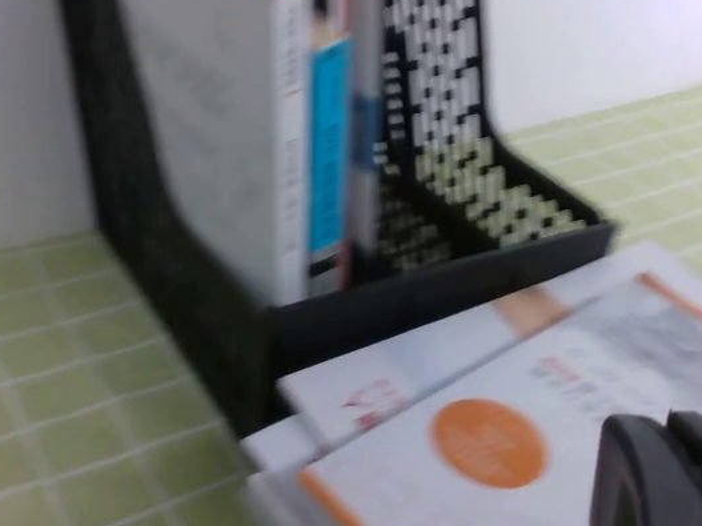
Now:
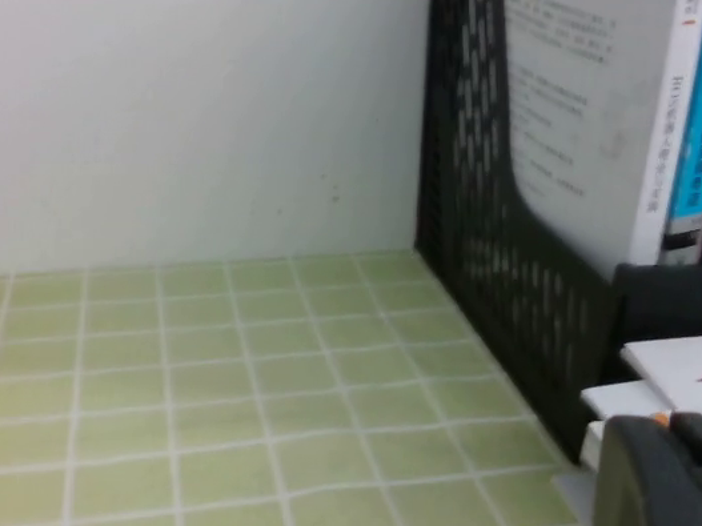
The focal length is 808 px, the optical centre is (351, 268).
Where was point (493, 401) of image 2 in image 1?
[183, 410]
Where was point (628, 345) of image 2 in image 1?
[285, 376]
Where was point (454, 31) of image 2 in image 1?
[87, 24]
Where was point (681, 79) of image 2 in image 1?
[295, 141]
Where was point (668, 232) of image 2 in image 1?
[310, 262]
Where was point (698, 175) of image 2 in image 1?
[328, 212]
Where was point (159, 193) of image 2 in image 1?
out of view
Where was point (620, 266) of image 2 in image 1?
[267, 309]
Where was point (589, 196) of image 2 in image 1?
[236, 231]
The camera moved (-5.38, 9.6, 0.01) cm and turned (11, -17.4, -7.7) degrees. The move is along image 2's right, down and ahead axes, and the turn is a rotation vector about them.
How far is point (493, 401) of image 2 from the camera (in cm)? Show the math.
In image 1: (183, 410)
Lens distortion: small
Corrected for the turn = (183, 410) rotated by (-11, 17.4, 7.7) degrees = (400, 565)
Parallax in y = 565 - 401 = 164 px
Pixels from centre = 565 - 268 = 297 px
Depth = (focal length * move down - pixels from centre * move ahead) / parallax = (808 * 9.6 - 297 * 0.01) / 164 = (7756.8 - 2.97) / 164 = 7753.83 / 164 = 47.3 cm
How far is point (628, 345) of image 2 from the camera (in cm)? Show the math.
In image 1: (285, 376)
Lens distortion: small
Corrected for the turn = (285, 376) rotated by (-11, 17.4, 7.7) degrees = (510, 551)
Parallax in y = 551 - 345 = 206 px
Pixels from centre = 551 - 268 = 283 px
Depth = (focal length * move down - pixels from centre * move ahead) / parallax = (808 * 9.6 - 283 * 0.01) / 206 = (7756.8 - 2.83) / 206 = 7753.97 / 206 = 37.6 cm
